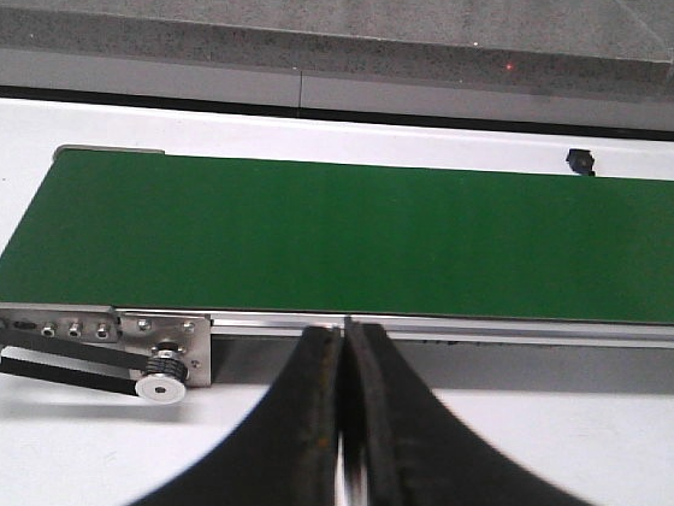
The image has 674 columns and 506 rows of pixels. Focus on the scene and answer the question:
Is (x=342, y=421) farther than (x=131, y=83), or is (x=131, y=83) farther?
(x=131, y=83)

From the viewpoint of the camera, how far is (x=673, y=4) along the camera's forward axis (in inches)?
28.53

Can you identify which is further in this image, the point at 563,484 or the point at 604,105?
the point at 604,105

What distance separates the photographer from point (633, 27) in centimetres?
65.1

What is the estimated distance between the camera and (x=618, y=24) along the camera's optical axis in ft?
2.142

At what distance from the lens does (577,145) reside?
0.639 metres

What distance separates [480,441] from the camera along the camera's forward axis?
77 mm

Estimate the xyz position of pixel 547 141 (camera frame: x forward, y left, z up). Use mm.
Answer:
(640, -229, 121)

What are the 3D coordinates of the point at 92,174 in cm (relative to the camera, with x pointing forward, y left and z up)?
(41.8, 17.3, 5.6)

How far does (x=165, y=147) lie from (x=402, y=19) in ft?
0.904

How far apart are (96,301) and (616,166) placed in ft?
1.717

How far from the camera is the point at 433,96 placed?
2.040 feet

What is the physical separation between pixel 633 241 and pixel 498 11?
35.2cm

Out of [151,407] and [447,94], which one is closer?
[151,407]

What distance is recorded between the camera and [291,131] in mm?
612

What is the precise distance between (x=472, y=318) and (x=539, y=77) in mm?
351

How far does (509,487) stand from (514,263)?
340mm

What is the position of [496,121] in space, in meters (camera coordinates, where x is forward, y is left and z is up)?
(0.646, -0.176, 0.145)

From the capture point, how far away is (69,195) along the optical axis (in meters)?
0.401

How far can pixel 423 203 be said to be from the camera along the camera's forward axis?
0.429 m

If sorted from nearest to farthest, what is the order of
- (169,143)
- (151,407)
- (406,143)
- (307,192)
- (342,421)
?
(342,421)
(151,407)
(307,192)
(169,143)
(406,143)

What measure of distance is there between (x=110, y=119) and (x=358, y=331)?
1.813 ft

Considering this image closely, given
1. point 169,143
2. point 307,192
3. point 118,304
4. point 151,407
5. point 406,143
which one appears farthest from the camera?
point 406,143
